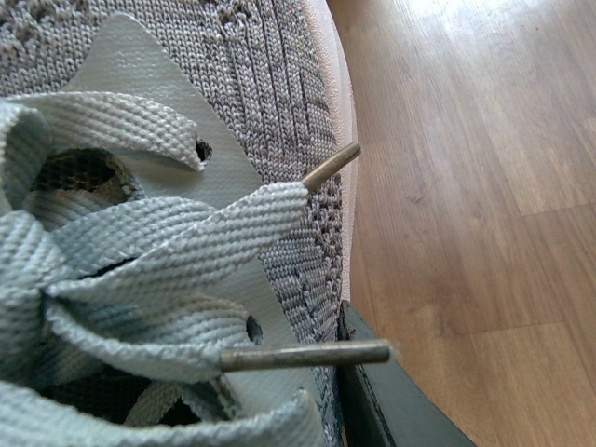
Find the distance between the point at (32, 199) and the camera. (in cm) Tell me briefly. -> Roughly 7 centimetres from the viewpoint.
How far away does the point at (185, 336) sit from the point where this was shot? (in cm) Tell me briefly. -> Roughly 6 centimetres.
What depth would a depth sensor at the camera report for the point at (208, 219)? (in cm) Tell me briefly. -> 6 centimetres, roughly.
